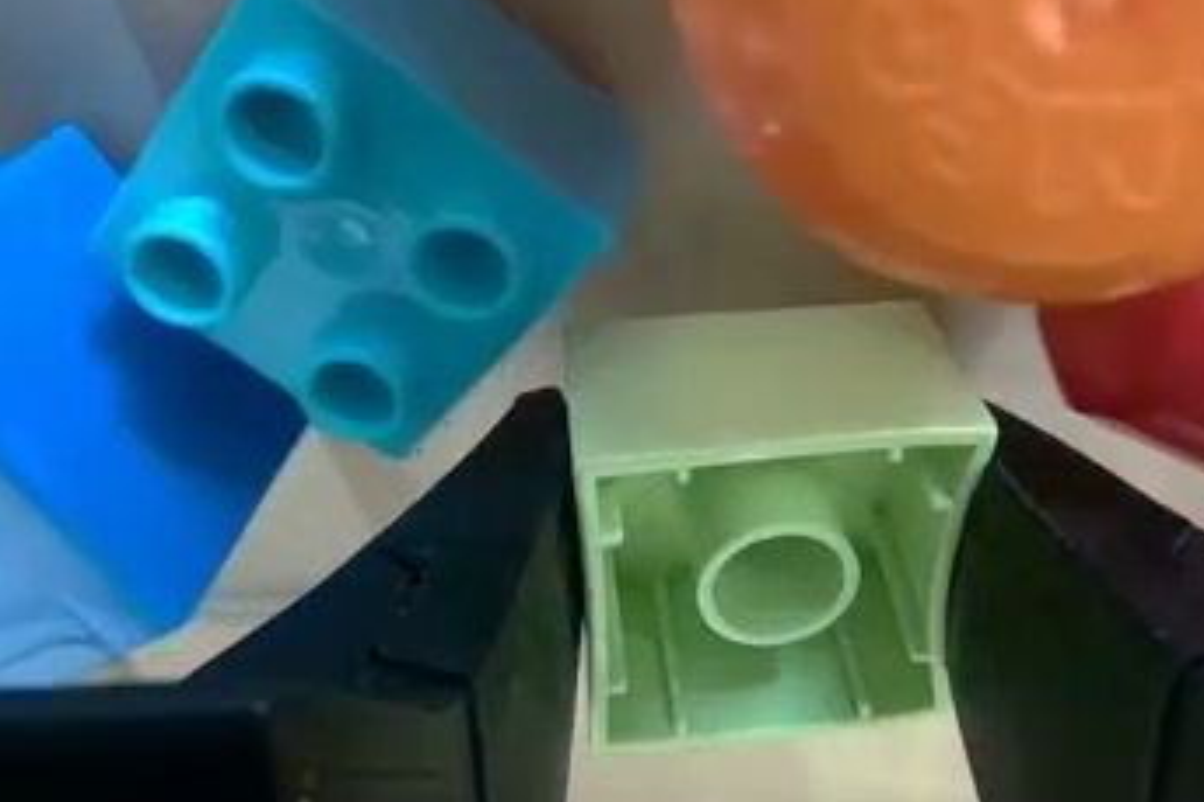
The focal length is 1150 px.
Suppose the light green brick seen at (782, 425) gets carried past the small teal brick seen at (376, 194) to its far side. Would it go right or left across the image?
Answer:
Left
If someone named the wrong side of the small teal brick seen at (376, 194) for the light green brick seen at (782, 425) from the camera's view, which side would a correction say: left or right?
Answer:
Right
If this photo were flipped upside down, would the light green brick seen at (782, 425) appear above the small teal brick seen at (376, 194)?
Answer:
Yes
